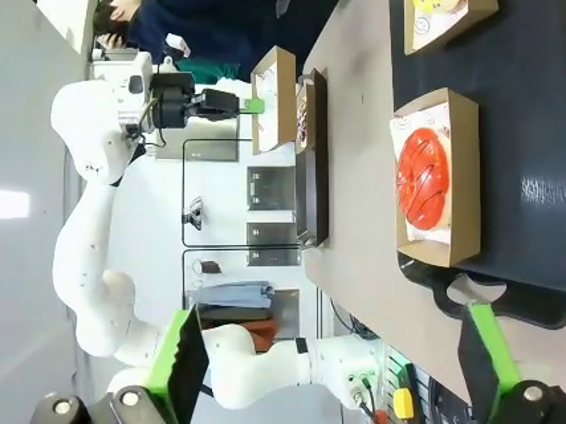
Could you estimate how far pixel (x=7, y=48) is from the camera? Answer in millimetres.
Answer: The depth is 2607 mm.
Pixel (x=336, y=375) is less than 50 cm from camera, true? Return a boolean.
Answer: false
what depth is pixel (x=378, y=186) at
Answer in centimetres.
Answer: 65.0 cm from the camera.
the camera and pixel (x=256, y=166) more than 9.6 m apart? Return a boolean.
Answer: false
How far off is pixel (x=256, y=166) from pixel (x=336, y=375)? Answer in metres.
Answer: The distance is about 3.443 m.
